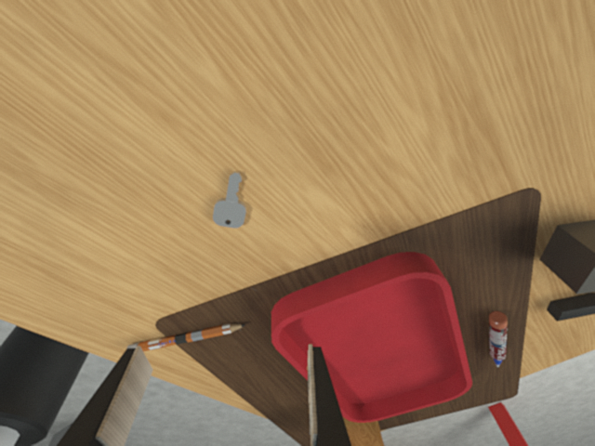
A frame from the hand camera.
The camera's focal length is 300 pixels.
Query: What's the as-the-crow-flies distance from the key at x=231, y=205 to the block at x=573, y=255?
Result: Approximately 24.9 centimeters.
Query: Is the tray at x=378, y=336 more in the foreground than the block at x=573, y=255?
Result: No.
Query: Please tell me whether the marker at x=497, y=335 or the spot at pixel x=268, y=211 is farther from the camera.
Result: The marker at x=497, y=335.
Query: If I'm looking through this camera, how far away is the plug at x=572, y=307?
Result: Approximately 27.5 centimeters.
